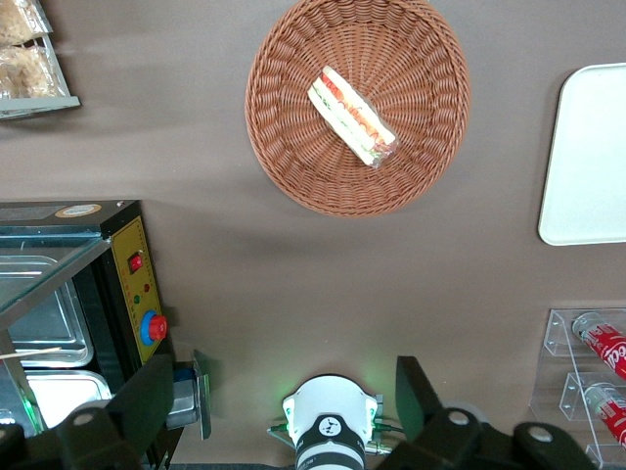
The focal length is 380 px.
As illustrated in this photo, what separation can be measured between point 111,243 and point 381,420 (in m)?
0.62

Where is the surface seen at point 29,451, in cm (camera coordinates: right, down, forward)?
(-7.4, 5.5, 9.9)

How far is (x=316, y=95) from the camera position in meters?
0.50

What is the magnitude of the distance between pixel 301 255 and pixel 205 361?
0.30 metres

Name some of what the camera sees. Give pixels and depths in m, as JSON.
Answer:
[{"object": "basket", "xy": [292, 165], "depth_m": 0.560}, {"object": "tray", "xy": [587, 156], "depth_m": 0.561}, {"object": "sandwich", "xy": [350, 116], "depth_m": 0.465}]

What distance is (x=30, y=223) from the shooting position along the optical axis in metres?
0.51

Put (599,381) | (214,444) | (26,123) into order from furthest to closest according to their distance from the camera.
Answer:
(214,444)
(599,381)
(26,123)

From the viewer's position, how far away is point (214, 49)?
0.52 metres

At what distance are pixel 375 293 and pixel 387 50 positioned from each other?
384 millimetres

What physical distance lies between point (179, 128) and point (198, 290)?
28.0cm

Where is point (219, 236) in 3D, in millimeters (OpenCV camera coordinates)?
(-161, -6, 635)

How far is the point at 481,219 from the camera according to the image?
609 mm

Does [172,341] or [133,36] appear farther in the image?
[172,341]

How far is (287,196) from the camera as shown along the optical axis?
1.983 feet

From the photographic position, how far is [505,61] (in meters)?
0.52

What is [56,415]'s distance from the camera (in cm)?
63.3

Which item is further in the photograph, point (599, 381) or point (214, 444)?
point (214, 444)

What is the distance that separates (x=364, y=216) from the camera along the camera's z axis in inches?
21.91
